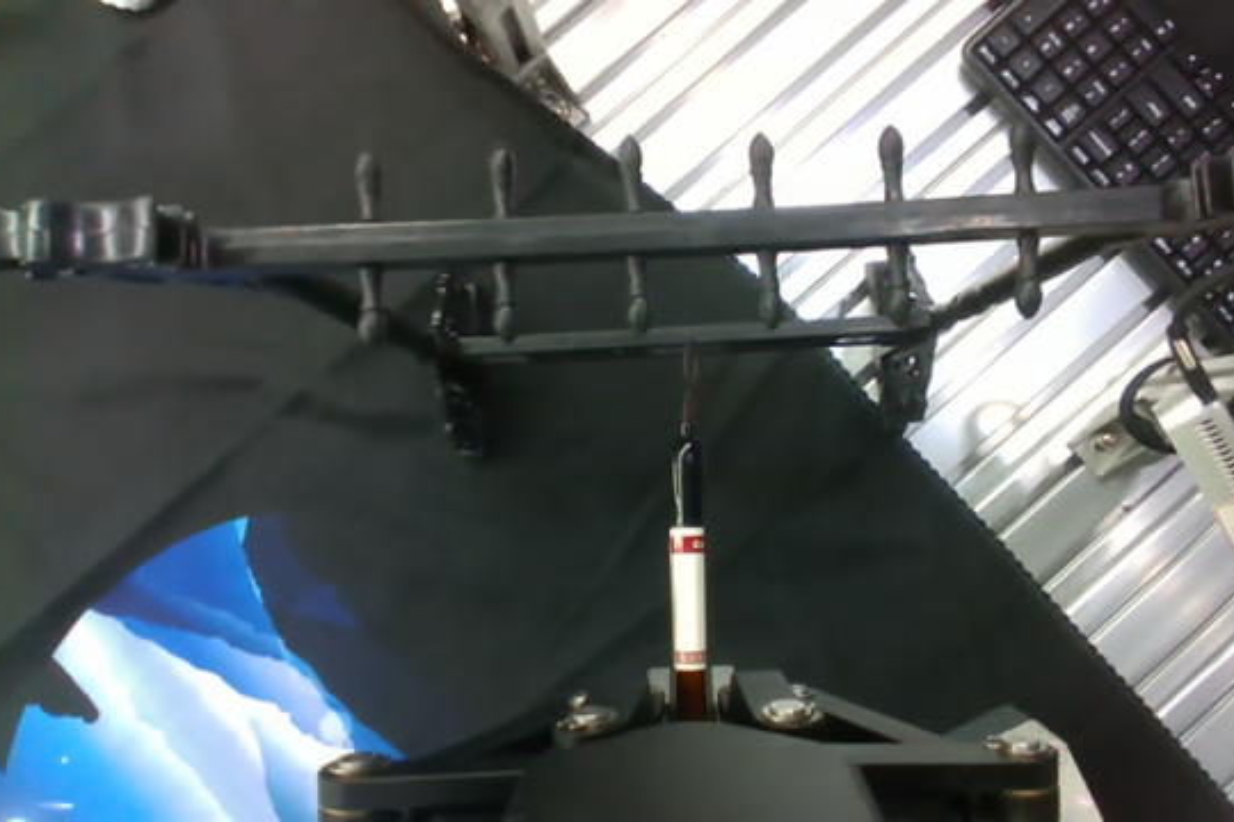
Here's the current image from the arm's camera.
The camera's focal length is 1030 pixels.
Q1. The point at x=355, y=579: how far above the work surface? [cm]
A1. 0.0 cm

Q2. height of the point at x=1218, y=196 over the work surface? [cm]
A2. 36.6 cm

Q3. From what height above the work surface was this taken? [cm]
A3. 61.6 cm

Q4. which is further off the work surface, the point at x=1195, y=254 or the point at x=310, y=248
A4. the point at x=310, y=248

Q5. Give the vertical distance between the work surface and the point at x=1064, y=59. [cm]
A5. 1.8 cm

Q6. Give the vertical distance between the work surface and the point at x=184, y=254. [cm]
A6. 35.8 cm

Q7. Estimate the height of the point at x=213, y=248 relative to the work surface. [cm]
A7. 34.8 cm

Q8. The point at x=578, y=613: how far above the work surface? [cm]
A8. 0.0 cm

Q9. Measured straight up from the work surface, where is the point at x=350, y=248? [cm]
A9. 34.9 cm

